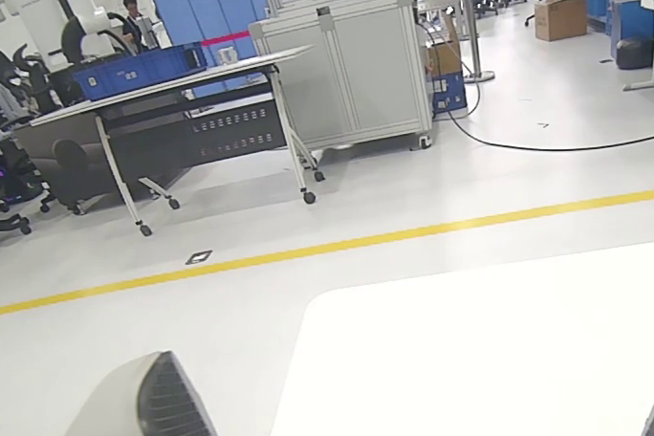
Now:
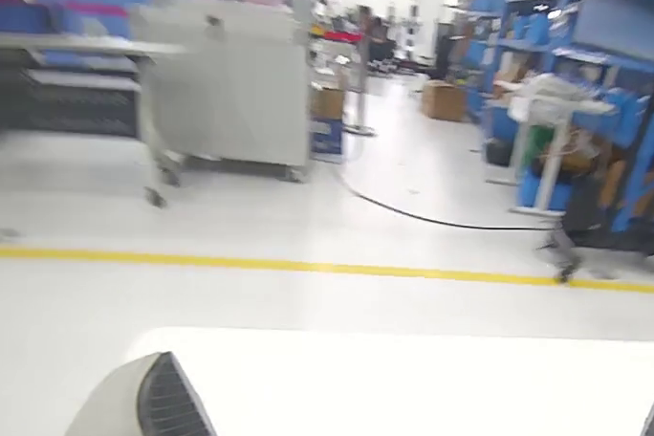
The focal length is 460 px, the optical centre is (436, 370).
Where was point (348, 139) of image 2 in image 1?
[468, 89]
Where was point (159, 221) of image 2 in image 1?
[313, 216]
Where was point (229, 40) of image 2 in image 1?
[340, 26]
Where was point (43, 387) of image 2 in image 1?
[249, 375]
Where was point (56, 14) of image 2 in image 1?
[195, 53]
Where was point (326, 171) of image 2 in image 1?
[451, 129]
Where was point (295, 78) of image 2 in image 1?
[406, 43]
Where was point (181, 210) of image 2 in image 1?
[329, 201]
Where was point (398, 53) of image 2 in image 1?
out of view
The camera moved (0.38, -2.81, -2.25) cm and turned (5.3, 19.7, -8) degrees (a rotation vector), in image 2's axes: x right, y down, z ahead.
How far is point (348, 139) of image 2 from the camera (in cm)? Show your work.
Same point in image 1: (468, 89)
Lens distortion: small
Corrected for the turn = (468, 89) rotated by (-5.3, -19.7, 8) degrees = (345, 135)
Parallax in y = 135 - 139 = -4 px, too small to triangulate
Depth by eye ≈ 378.0 cm
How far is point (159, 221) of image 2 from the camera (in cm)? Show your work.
Same point in image 1: (313, 216)
Lens distortion: too large to triangulate
Depth by eye ≈ 217.7 cm
